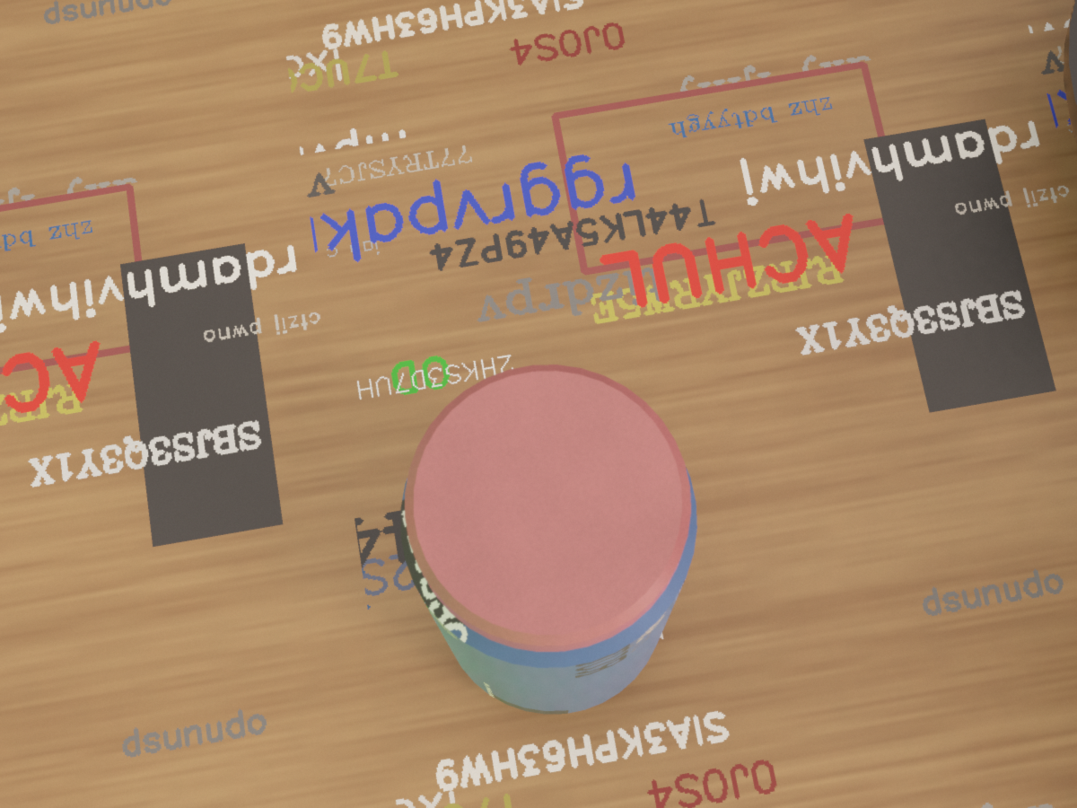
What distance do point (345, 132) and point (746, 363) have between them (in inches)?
5.78

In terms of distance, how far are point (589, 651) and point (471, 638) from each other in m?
0.025

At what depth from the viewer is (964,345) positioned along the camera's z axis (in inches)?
20.39

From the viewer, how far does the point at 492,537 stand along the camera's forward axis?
351mm

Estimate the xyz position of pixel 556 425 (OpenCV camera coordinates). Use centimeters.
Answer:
(0.4, 0.5, 35.6)

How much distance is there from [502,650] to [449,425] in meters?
0.050

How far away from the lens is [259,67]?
1.789 feet

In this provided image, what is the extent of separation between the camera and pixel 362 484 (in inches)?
20.06

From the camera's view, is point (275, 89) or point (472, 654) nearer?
point (472, 654)

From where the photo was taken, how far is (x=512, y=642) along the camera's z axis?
0.348 m

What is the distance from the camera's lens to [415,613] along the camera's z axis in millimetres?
499

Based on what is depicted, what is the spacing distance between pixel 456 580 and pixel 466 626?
1.9 centimetres

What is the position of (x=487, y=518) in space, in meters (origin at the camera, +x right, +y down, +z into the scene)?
(-0.011, 0.024, 0.352)

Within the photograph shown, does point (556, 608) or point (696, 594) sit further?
point (696, 594)

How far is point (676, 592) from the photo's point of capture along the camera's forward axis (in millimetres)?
367

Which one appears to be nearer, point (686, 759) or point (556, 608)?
point (556, 608)

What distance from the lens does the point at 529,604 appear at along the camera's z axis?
347mm
